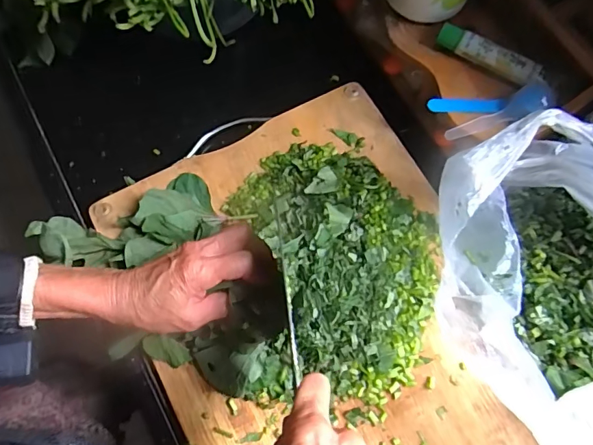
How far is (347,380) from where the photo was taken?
39.2 centimetres

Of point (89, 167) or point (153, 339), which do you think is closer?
point (153, 339)

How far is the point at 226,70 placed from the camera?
1.819 ft

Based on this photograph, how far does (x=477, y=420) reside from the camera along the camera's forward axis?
15.72 inches

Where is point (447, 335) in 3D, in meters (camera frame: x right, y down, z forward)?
(0.100, 0.075, 0.291)

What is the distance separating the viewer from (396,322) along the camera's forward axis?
1.293ft

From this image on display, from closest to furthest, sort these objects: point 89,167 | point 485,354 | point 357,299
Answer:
point 485,354 → point 357,299 → point 89,167

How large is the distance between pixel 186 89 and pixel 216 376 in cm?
35.2

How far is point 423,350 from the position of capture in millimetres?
412

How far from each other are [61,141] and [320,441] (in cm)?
43.3

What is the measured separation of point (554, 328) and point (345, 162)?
24.8 centimetres

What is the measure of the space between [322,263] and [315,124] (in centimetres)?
17.6

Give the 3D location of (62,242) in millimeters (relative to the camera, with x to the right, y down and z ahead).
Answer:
(-220, 18, 412)

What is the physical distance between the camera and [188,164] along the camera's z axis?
1.527ft

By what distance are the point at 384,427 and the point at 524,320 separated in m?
0.160

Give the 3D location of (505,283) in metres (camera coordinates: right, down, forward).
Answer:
(0.163, 0.047, 0.343)

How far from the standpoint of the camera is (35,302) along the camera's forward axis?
31.4 centimetres

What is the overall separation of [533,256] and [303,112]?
27.8 centimetres

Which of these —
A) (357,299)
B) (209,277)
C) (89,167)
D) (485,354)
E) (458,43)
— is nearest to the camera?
(485,354)

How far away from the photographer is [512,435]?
39.3 centimetres

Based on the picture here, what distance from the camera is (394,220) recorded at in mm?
425

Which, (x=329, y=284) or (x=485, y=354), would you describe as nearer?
(x=485, y=354)
